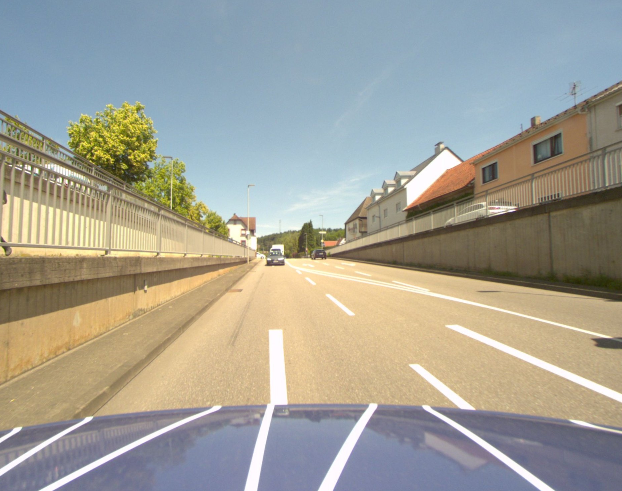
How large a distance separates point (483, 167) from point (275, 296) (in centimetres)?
2304

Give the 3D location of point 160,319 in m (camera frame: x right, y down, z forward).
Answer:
(-3.38, 1.65, 6.32)

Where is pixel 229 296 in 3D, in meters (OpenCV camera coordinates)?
(-3.01, 1.85, 10.65)

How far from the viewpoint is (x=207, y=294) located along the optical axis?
10.1 m

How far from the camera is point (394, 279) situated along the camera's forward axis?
15.5m

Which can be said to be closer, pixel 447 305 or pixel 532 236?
pixel 447 305

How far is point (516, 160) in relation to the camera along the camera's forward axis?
23.3 metres

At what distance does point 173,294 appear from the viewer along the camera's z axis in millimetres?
8095

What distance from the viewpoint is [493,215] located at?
54.9 feet

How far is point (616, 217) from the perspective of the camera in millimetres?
9925

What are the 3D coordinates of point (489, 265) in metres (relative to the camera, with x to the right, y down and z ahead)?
(7.84, 0.94, 14.83)

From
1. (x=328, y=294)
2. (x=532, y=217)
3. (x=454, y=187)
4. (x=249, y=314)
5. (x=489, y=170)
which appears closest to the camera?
(x=249, y=314)

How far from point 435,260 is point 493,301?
10448mm

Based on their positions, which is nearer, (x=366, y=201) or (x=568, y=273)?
(x=568, y=273)

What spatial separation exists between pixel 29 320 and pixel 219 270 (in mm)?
12375

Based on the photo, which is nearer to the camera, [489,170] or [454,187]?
[489,170]

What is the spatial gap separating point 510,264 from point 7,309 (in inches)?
617

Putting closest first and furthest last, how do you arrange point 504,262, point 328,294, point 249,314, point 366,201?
point 249,314 → point 328,294 → point 504,262 → point 366,201

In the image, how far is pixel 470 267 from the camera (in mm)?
16177

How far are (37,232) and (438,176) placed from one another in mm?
41093

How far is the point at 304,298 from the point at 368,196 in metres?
52.3

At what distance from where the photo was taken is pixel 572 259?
1115 centimetres

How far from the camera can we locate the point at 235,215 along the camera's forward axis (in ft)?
238
